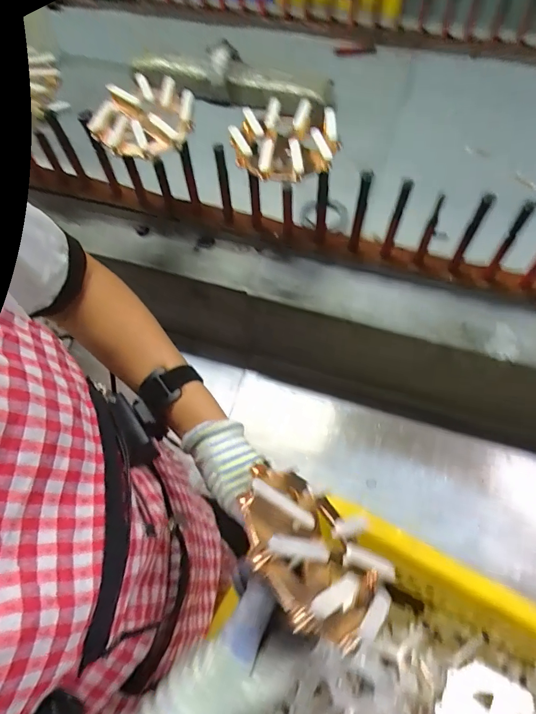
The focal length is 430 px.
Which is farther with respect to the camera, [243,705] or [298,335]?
[298,335]

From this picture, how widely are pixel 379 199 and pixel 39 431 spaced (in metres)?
0.778

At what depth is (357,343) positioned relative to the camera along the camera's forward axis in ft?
2.173

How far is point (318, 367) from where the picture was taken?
2.504 feet

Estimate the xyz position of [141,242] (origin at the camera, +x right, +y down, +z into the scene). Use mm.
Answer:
(-217, -197, 731)

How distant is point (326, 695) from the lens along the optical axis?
1.735 ft

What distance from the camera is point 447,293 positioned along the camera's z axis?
634mm

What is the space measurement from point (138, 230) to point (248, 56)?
0.647 meters

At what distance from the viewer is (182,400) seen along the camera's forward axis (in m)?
0.382

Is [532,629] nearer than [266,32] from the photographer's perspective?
Yes

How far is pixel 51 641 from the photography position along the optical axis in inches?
9.09

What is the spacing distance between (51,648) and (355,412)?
0.590 meters

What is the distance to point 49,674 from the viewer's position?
0.230 meters

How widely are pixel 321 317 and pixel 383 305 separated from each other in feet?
0.309

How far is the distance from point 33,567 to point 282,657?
17.7 centimetres

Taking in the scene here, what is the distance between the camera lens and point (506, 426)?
0.701m

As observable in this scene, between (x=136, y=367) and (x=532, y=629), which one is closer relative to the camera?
(x=136, y=367)

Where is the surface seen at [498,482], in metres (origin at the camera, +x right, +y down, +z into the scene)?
(0.366, 0.200, 0.678)

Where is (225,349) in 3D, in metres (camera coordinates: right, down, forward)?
(-0.082, -0.015, 0.825)

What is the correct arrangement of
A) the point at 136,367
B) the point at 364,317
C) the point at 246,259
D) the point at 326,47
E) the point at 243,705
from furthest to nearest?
the point at 326,47 > the point at 246,259 > the point at 364,317 > the point at 136,367 > the point at 243,705

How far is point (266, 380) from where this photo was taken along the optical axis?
782mm

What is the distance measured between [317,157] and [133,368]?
349mm

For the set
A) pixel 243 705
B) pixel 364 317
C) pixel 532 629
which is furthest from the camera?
pixel 364 317
